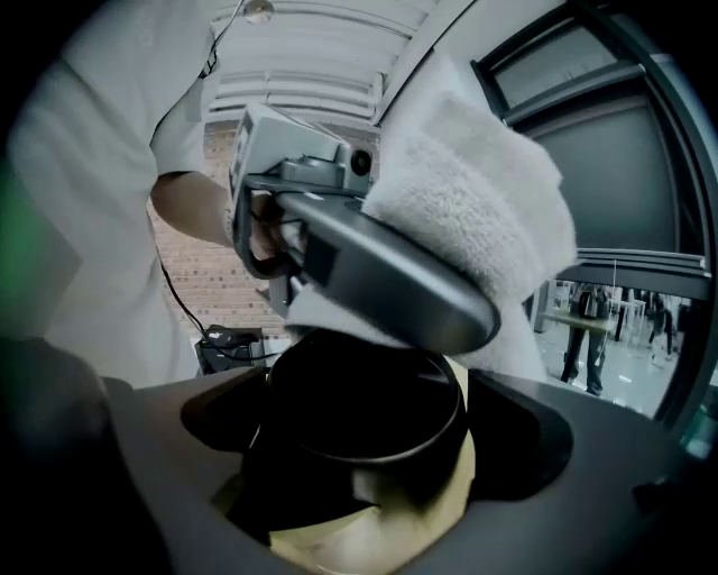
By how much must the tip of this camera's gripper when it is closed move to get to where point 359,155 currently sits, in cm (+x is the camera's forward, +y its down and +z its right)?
(0.9, -15.8, 0.7)

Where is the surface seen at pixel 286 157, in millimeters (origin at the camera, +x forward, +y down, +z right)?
(91, -86, -48)

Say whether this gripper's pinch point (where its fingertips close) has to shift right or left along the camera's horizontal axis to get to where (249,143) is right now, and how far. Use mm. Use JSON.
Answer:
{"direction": "left", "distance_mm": 56}

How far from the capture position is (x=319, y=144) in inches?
3.95

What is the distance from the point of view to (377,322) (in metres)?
0.077

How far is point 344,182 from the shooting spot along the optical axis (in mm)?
116

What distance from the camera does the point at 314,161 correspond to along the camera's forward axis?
0.101 metres

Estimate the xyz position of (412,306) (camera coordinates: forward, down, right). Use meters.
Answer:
(0.064, 0.007, 0.021)

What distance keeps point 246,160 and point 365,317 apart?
0.112m

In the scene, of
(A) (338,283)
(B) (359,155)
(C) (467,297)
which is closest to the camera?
(C) (467,297)

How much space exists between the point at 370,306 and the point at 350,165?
0.359ft

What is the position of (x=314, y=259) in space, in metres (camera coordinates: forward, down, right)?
(0.082, -0.014, -0.022)

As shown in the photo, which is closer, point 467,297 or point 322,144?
point 467,297

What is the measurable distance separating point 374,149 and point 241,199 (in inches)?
80.73

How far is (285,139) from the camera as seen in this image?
8.3 centimetres

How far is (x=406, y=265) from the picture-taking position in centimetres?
6.2

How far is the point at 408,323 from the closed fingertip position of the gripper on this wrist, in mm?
61

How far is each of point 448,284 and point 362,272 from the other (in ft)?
0.110

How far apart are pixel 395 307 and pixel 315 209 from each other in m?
0.059

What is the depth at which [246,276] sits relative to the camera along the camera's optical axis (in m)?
1.356

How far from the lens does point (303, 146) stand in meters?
0.095

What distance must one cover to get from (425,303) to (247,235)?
0.111 meters

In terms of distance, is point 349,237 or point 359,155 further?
point 359,155

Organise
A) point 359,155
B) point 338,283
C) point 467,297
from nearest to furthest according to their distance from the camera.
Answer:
point 467,297 → point 338,283 → point 359,155

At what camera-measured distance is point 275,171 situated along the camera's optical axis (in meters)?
0.091
